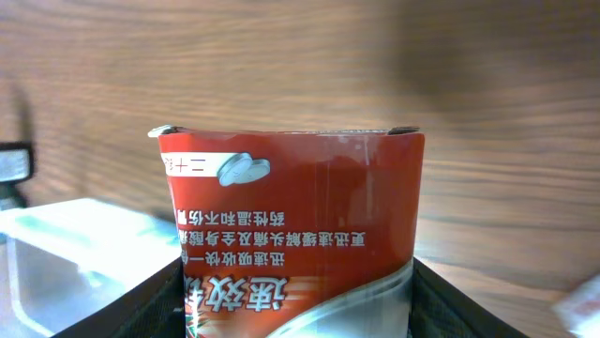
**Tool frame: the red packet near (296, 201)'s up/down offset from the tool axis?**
Up by 34 millimeters.

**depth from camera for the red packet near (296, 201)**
71 millimeters.

